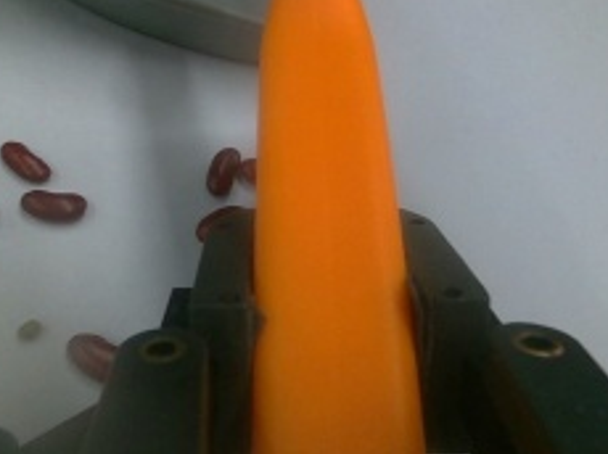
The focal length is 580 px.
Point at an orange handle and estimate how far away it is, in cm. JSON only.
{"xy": [339, 452], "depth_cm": 6.8}
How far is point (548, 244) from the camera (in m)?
0.18
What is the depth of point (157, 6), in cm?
16.3
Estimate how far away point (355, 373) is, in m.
0.07
